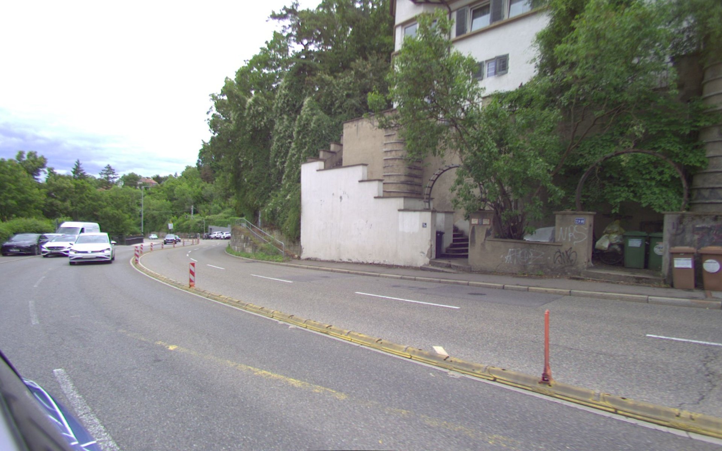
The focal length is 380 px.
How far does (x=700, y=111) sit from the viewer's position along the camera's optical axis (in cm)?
1013

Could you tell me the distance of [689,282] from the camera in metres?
8.24

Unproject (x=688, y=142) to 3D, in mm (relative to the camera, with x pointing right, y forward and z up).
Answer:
(9166, 10325, 2196)

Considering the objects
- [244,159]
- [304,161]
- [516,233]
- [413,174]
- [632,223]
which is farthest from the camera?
[244,159]

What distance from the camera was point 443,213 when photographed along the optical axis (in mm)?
14751

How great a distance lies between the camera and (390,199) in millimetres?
15287

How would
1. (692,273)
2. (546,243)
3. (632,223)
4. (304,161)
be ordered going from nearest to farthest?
(692,273) → (546,243) → (632,223) → (304,161)

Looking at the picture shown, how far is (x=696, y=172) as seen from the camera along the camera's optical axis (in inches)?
422

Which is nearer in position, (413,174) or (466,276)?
(466,276)

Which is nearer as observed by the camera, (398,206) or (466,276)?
(466,276)

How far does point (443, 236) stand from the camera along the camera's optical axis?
1460cm

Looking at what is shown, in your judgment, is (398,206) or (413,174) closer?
(398,206)

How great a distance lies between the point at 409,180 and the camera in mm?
17732

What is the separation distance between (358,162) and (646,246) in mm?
12724

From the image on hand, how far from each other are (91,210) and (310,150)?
51.6 m

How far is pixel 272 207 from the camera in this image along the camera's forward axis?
24.1m

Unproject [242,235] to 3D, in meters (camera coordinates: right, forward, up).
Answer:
(-8.48, 28.19, -0.79)

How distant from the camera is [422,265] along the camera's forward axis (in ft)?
46.1

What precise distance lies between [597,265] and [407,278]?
215 inches

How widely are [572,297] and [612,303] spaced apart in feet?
2.77

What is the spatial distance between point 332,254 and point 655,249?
12378 mm

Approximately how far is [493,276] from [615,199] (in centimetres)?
381

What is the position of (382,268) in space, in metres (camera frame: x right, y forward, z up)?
(1.03, 14.48, -1.65)
